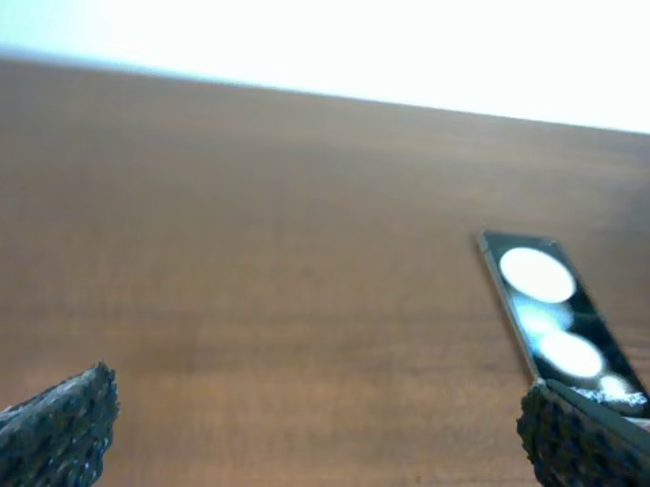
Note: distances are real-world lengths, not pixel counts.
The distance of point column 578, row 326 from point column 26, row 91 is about 20.8 inches.
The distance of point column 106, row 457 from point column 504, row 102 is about 24.3 inches.
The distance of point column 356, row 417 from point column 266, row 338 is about 2.7 inches.
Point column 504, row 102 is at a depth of 24.1 inches.
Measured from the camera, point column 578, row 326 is 11.8 inches away.
